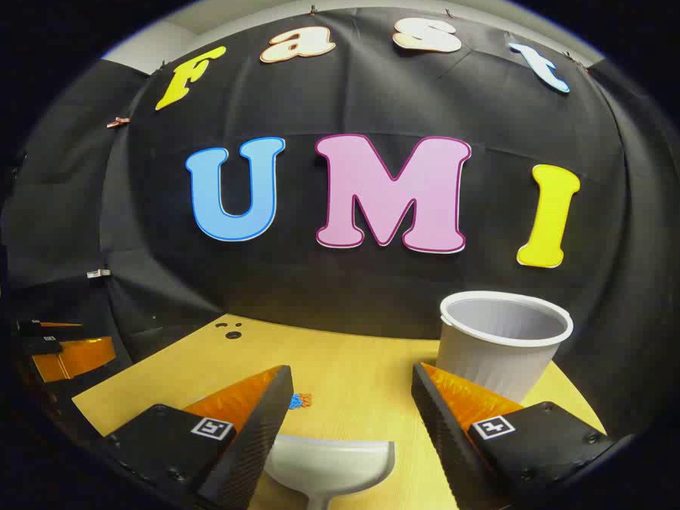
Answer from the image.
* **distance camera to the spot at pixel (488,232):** 19.5 in.
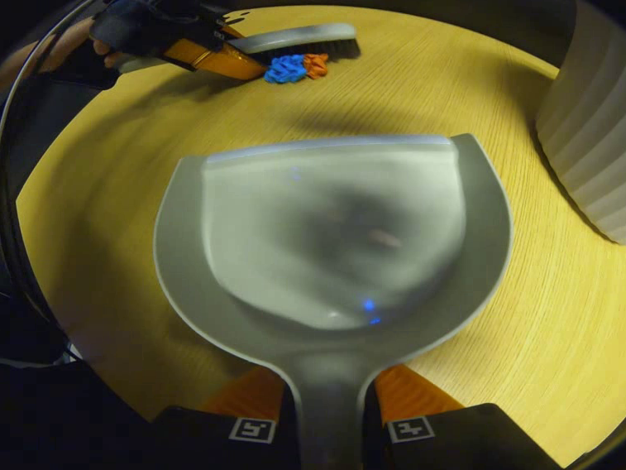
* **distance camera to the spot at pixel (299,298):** 5.8 in.
